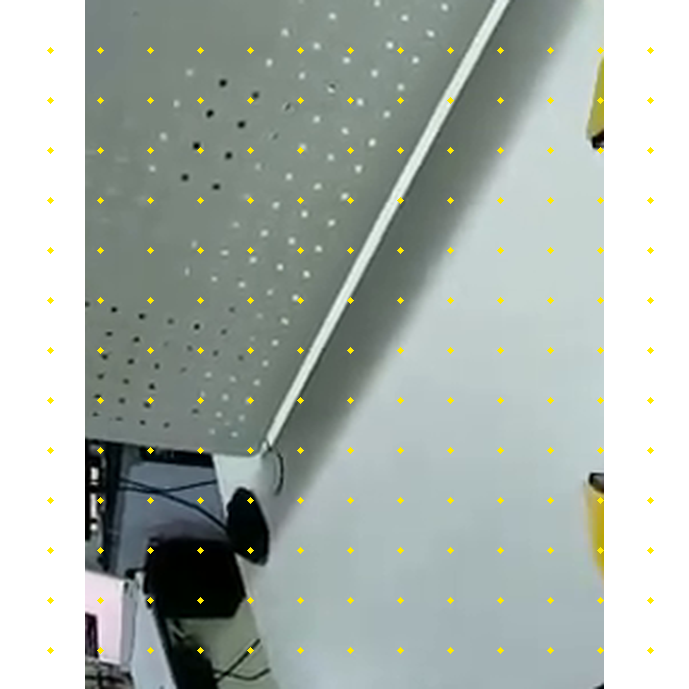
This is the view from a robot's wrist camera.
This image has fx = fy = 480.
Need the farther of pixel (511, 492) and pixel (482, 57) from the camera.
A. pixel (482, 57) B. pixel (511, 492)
A

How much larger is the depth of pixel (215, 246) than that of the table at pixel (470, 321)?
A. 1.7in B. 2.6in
B

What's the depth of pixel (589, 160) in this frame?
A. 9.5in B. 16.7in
A

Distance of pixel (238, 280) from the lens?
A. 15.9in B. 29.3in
A

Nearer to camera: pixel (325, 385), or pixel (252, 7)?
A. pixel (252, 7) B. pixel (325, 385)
A

